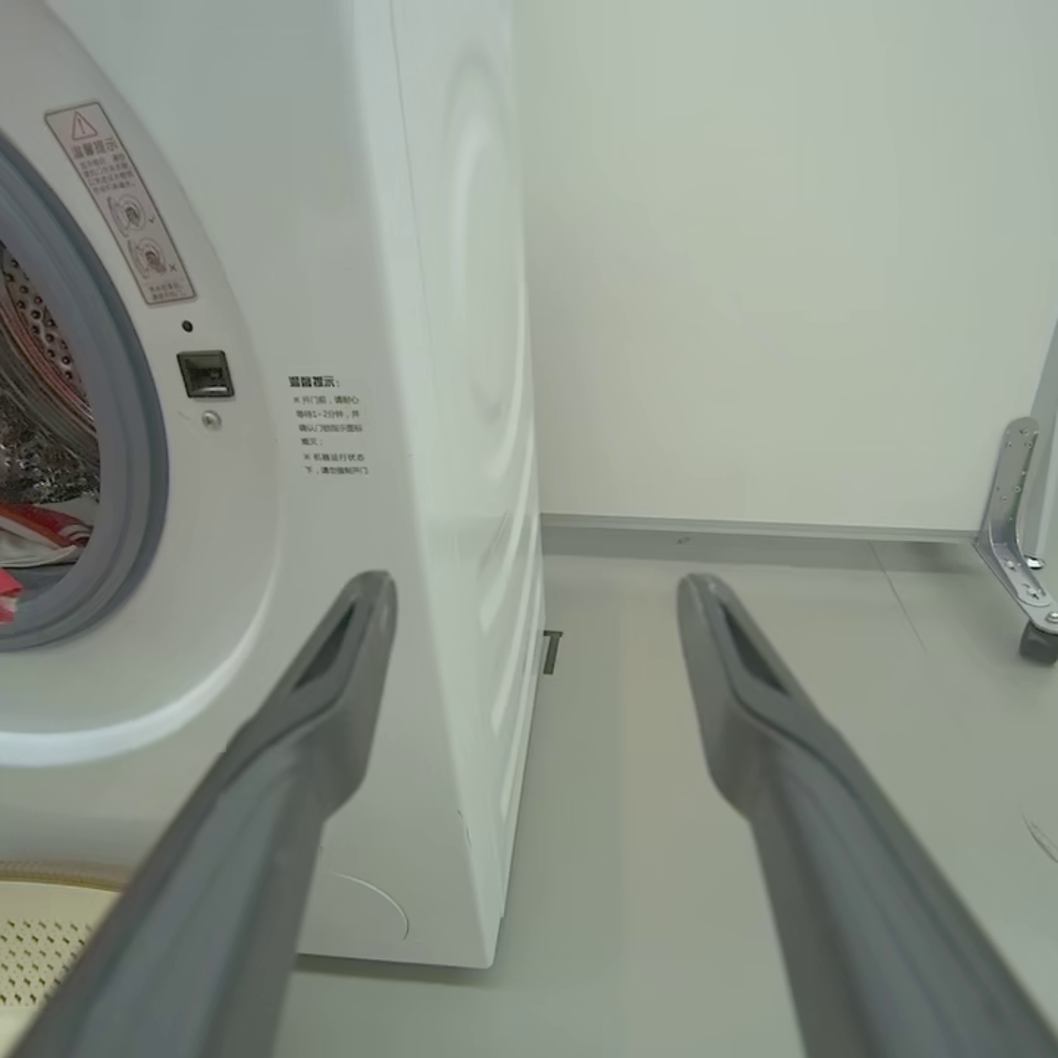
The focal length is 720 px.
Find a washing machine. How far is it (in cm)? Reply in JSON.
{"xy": [106, 237], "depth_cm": 29.4}
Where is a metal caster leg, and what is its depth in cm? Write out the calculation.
Location: (1046, 622)
Endpoints: (1000, 451), (1038, 661)
Size in pixels = √((1038 - 1000)² + (661 - 451)²) = 213 px
Physical size ≈ 25.1 cm
Depth = focal length · physical size / size in pixels = 720 · 25.1 / 213 = 84.8 cm
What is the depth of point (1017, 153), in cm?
68.4
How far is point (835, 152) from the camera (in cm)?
70.7
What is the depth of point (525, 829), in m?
0.656
